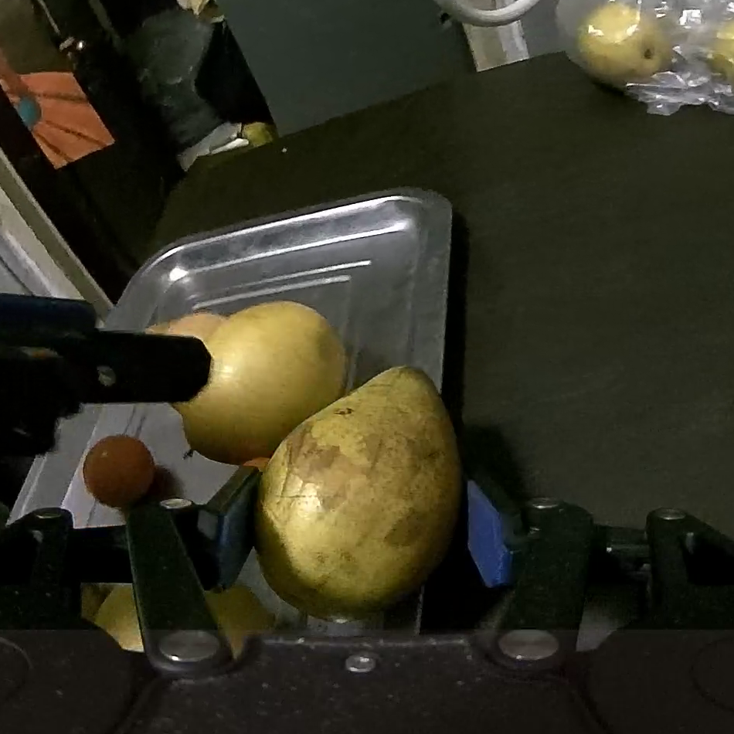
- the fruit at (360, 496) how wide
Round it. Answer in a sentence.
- Measured across, the fruit at (360, 496) comes to 5 cm.
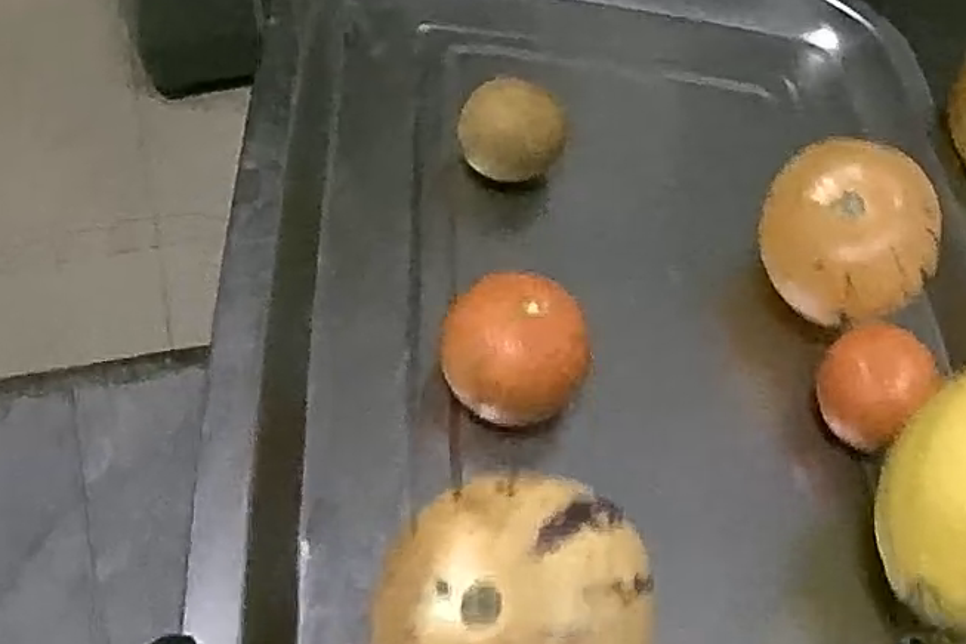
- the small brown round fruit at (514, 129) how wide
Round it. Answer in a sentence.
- Measured across, the small brown round fruit at (514, 129) comes to 3 cm.
